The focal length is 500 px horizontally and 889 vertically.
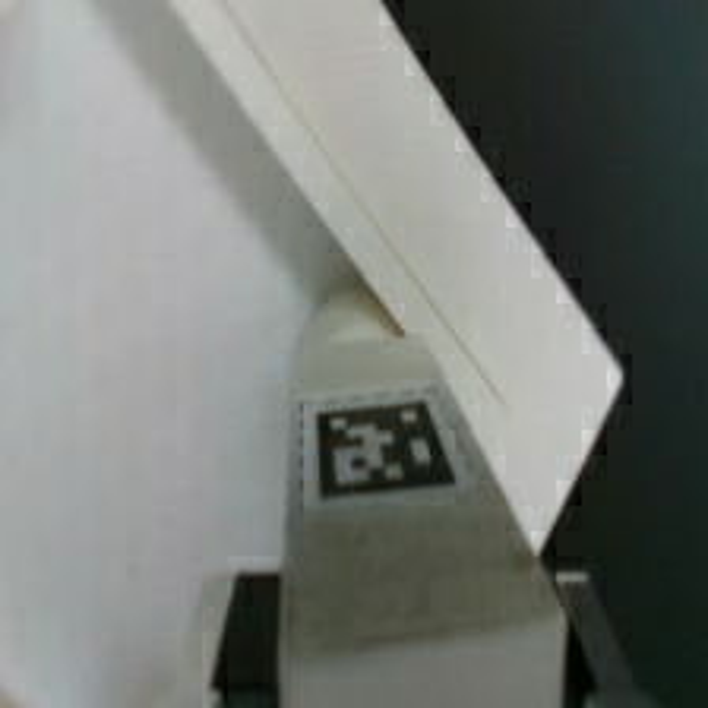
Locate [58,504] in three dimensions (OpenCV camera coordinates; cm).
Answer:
(-8.6, 2.5, 14.3)

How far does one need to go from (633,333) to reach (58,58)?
0.535ft

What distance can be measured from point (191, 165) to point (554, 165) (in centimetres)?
9.9

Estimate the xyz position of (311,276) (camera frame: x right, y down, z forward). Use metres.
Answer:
(-0.013, -0.011, 0.138)

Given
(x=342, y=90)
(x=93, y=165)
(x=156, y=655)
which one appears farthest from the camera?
(x=156, y=655)

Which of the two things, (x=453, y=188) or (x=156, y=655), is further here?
(x=156, y=655)

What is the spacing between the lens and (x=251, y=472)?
14.5 cm

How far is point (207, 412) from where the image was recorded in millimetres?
142

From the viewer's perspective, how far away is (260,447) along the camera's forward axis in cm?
14.4

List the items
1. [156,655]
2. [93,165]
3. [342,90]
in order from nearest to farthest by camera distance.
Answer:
[342,90]
[93,165]
[156,655]

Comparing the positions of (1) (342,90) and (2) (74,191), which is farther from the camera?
(2) (74,191)

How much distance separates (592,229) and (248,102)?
0.322 ft

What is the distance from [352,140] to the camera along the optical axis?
0.354ft

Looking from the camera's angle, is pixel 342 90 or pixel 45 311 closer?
pixel 342 90

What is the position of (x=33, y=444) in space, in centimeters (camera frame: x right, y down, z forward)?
(-9.1, 1.5, 14.0)

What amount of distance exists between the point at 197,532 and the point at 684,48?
0.157 meters

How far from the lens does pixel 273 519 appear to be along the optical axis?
148 mm

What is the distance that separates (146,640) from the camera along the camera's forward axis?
5.92 inches

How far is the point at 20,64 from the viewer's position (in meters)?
0.126

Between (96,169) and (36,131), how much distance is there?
0.015 metres

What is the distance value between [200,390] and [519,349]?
0.282 feet

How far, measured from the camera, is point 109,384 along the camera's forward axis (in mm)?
139

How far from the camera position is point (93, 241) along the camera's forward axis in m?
0.134
